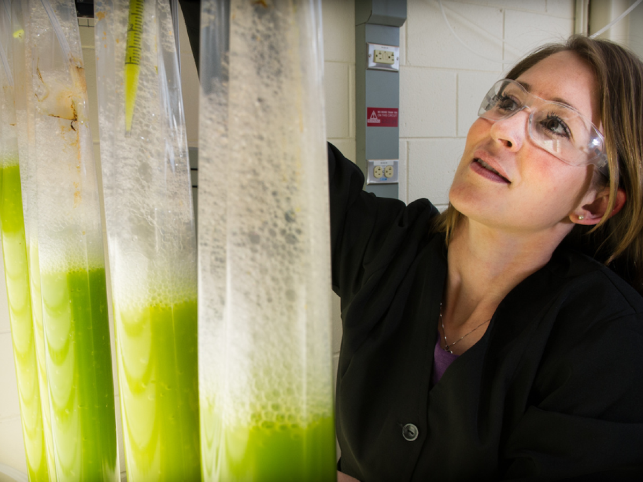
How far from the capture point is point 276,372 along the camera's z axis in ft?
0.86

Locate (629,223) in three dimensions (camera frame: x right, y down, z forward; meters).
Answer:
(0.65, -0.04, 0.92)

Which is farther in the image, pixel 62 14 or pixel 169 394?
pixel 62 14

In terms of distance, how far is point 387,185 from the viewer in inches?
62.3

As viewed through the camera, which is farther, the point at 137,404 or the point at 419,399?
the point at 419,399

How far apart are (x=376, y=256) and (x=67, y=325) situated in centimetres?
70

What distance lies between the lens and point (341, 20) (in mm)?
1470

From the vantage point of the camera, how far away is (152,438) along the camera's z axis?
0.36 meters

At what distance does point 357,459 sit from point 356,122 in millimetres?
1072

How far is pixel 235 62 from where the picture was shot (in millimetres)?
247

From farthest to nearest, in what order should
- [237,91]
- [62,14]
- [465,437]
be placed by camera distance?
[465,437], [62,14], [237,91]

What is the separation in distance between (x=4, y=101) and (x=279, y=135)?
0.49 metres

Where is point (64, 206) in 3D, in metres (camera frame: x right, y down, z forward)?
(-0.25, -0.03, 0.43)

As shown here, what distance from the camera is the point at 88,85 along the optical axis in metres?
1.09

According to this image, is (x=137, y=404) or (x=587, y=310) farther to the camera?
(x=587, y=310)

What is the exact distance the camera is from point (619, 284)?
84 centimetres

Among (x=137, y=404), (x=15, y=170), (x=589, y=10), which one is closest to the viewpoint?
(x=137, y=404)

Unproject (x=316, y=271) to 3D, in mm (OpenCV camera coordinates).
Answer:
(-3, 18, 262)

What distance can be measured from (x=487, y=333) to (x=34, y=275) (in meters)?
0.74

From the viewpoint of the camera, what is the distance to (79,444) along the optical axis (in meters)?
0.44

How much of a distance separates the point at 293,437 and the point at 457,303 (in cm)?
81

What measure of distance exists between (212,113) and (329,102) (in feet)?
4.20

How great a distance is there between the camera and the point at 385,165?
155cm
